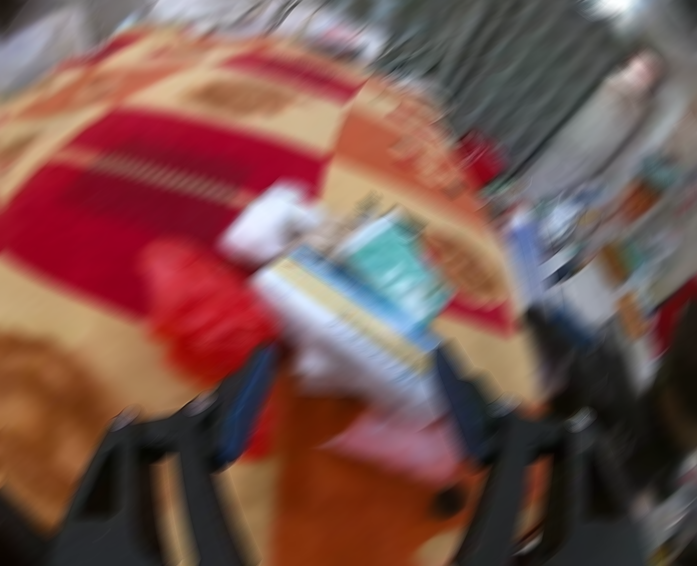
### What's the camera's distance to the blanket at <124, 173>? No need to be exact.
18 centimetres

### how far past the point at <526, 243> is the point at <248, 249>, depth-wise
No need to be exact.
4 centimetres

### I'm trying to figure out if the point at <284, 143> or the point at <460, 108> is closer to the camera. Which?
the point at <284, 143>

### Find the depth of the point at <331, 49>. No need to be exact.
99 centimetres

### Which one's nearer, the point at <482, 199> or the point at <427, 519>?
the point at <427, 519>

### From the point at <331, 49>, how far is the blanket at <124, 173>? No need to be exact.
128 centimetres

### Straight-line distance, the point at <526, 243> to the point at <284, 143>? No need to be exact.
29 centimetres

